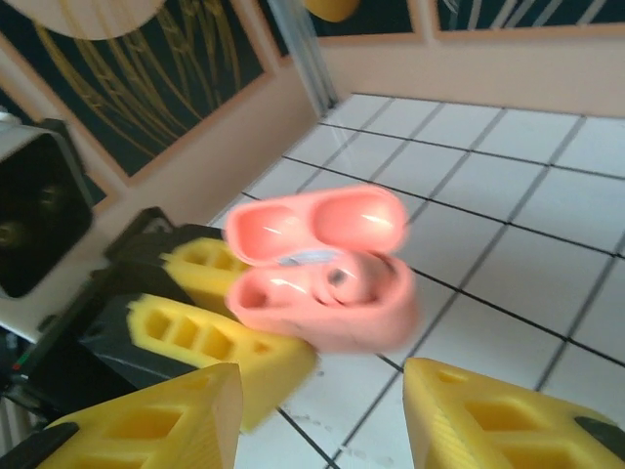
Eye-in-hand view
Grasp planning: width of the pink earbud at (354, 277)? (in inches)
0.6 inches.
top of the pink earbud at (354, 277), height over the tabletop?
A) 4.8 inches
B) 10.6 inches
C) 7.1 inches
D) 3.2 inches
B
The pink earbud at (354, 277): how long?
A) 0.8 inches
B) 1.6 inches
A
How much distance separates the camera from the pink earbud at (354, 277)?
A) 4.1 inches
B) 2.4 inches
A
